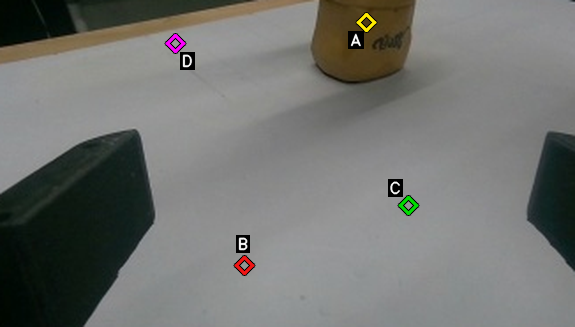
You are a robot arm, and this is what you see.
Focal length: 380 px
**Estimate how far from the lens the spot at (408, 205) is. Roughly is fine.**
approximately 20 cm

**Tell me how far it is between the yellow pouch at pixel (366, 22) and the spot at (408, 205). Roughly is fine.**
approximately 15 cm

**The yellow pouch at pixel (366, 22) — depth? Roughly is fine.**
approximately 28 cm

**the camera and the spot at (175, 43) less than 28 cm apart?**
nope

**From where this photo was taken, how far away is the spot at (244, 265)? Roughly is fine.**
approximately 17 cm

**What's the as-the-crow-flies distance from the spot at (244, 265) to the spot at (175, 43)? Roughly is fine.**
approximately 27 cm

